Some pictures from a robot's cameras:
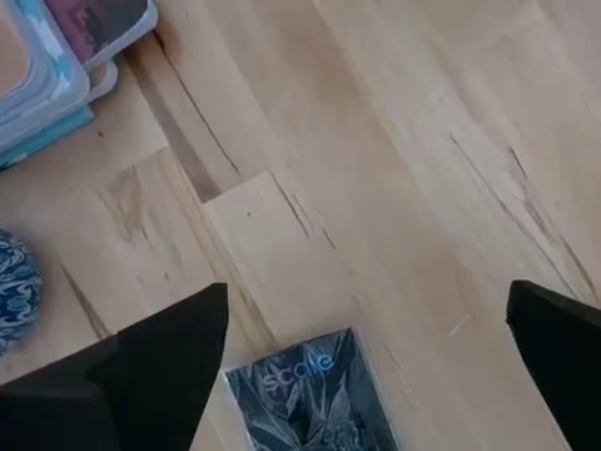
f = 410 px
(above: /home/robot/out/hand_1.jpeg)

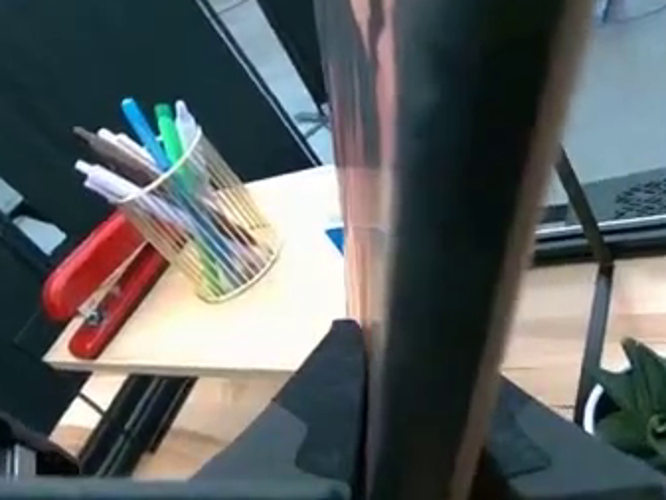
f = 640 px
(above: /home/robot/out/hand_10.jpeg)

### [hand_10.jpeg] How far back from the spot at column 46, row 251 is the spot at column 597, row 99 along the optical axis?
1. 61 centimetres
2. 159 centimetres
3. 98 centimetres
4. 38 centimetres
1

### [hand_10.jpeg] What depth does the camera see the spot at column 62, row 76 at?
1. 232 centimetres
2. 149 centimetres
2

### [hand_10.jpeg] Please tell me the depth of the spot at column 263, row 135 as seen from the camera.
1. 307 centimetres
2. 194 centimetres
2

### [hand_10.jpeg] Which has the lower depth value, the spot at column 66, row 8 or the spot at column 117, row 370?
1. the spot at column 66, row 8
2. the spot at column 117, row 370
2

